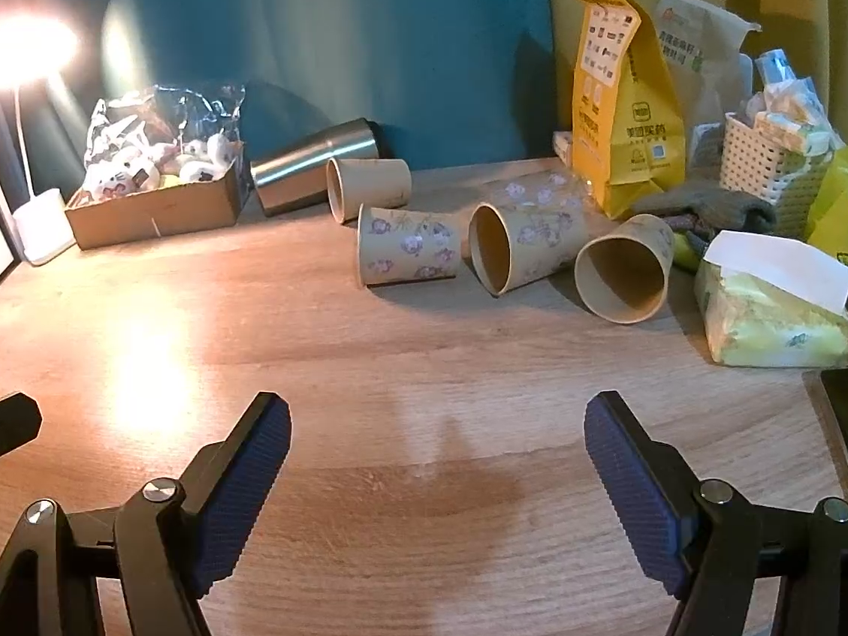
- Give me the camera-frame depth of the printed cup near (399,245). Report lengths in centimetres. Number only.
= 37.1
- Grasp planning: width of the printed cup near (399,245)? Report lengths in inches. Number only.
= 2.3
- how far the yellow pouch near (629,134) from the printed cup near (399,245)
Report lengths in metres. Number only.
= 0.259
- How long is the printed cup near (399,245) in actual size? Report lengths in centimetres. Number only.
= 8.3
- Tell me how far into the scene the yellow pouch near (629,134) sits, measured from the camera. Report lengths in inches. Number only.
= 16.7
